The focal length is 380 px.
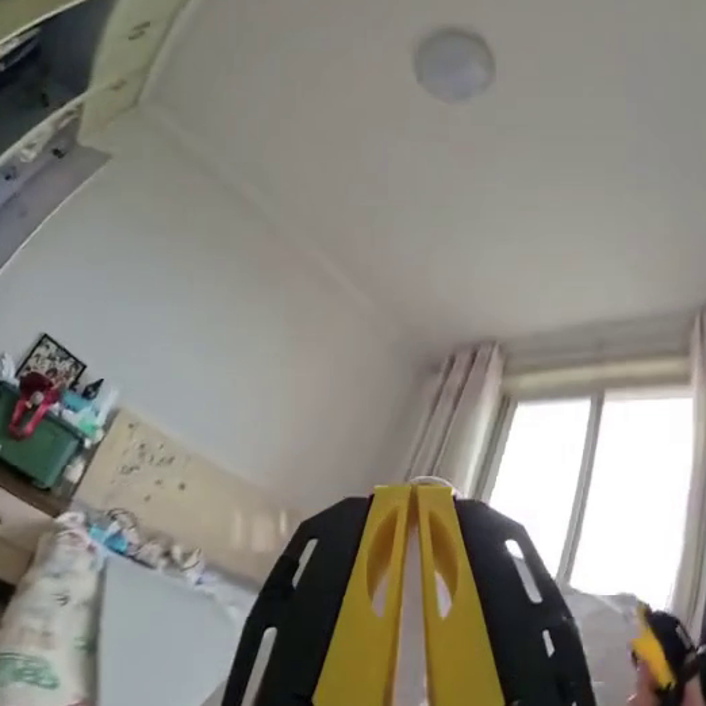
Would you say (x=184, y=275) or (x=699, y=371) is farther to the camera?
(x=184, y=275)

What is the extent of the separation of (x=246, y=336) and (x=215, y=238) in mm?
862

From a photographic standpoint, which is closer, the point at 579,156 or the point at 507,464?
the point at 579,156

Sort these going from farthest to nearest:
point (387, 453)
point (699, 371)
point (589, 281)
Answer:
point (387, 453), point (589, 281), point (699, 371)

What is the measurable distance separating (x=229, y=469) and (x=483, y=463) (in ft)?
7.15

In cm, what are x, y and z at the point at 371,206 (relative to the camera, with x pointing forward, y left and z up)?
(301.9, -11.5, 117.5)

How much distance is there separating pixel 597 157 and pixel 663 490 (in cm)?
226.5

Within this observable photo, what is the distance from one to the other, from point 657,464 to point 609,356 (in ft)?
3.59

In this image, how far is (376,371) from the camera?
385.7 cm

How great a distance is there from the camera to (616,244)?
2.39 m

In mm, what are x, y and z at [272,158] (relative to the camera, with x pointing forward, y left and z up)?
(2916, 654, 1558)

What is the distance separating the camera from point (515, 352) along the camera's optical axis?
3.61m

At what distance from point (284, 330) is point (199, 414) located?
3.347ft

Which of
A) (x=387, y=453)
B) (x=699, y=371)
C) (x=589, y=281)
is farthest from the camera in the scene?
(x=387, y=453)

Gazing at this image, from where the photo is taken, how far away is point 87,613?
69.2 centimetres

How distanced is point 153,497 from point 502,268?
313.1cm

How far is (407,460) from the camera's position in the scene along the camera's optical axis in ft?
11.07

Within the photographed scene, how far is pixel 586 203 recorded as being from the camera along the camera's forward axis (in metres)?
2.29

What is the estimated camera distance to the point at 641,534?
1803 millimetres

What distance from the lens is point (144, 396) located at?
254.2cm

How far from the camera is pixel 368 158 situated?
2696mm

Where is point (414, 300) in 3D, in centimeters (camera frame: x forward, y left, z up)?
(366.9, -57.3, 50.9)
